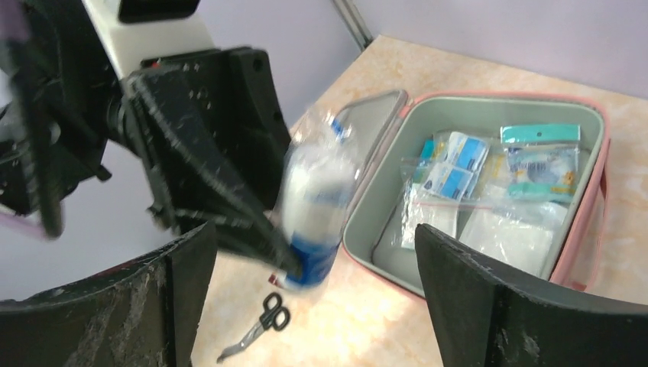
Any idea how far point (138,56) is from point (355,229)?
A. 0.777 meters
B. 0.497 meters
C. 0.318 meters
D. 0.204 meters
C.
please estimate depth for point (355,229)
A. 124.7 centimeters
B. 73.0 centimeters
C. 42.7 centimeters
C.
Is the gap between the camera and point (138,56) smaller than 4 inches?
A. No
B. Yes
A.
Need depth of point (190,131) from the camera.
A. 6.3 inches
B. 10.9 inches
A.
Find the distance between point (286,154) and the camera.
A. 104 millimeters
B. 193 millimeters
B.
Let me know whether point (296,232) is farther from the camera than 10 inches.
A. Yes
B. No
B.
